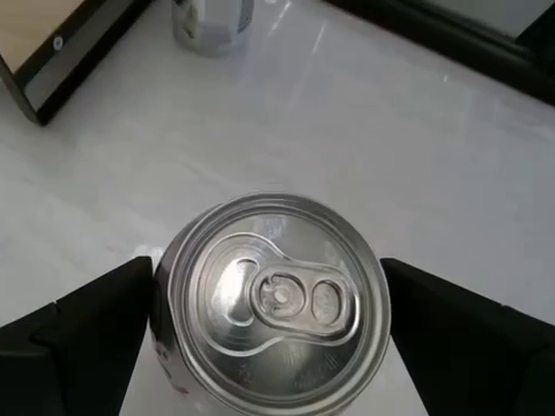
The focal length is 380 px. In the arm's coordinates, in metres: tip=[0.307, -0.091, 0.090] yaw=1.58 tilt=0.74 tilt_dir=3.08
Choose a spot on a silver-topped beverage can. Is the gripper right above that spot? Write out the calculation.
Silver-topped beverage can: at (271, 302)
Where the gripper would land: (266, 274)
Gap right in the picture ~ -0.002 m
Gap up in the picture ~ -0.011 m
Picture right, in the arm's axes = (cos(yaw), sin(yaw)) = (cos(1.58), sin(1.58)) = (-0.009, 1.000)
Picture up, in the arm's axes = (-sin(yaw), cos(yaw)) = (-1.000, -0.009)
Move = gap right * picture right + gap up * picture up = -0.002 * (-0.009, 1.000) + (-0.011) * (-1.000, -0.009) = (0.011, -0.002) m
Goal = tip + move = (0.307, -0.091) + (0.011, -0.002) = (0.318, -0.093) m
Distance to move = sqrt(0.011**2 + (-0.002)**2) = 0.011 m
Lined up (within 0.02 m)? 0.011 < 0.02, so yes
